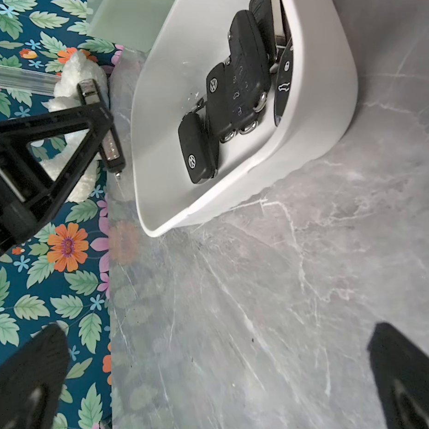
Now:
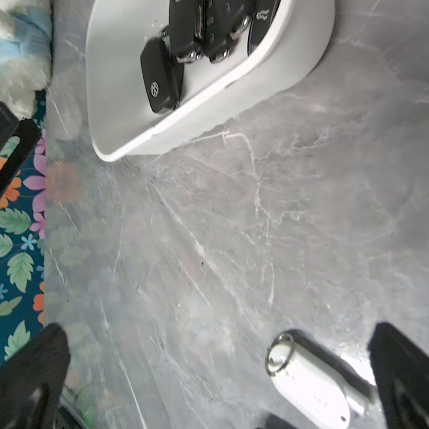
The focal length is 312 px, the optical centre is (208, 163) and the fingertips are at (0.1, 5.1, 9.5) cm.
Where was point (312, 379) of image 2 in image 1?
out of view
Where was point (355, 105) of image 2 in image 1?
[394, 173]
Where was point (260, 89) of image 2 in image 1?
[288, 165]
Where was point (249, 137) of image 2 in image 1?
[286, 206]
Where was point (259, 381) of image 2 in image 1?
out of view
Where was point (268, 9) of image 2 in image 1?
[288, 82]
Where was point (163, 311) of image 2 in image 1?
[218, 389]
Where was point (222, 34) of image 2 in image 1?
[247, 108]
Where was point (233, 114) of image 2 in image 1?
[267, 184]
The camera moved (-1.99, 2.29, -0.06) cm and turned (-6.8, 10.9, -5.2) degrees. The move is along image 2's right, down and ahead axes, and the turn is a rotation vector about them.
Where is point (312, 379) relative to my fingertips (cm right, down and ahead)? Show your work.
Same point in image 1: out of view, so can't triangulate
Depth by eye ≈ 17.9 cm
Right of the camera ≈ 6.0 cm
Down from the camera ≈ 11.6 cm
Offset = (right, down, depth) - fingertips = (6.0, 11.6, 17.9) - (0.1, 5.1, 9.5) = (5.9, 6.5, 8.4) cm
Would the fingertips close on that exact spot? no
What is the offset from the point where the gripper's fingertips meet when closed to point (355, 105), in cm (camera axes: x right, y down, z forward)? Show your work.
Same point in image 1: (394, 173)
Lens distortion: small, but non-square pixels can throw off triangulation
Depth by eye ≈ 18.0 cm
Right of the camera ≈ 8.5 cm
Down from the camera ≈ -3.1 cm
Offset = (right, down, depth) - fingertips = (8.5, -3.1, 18.0) - (0.1, 5.1, 9.5) = (8.4, -8.2, 8.5) cm
Would the fingertips close on that exact spot? no
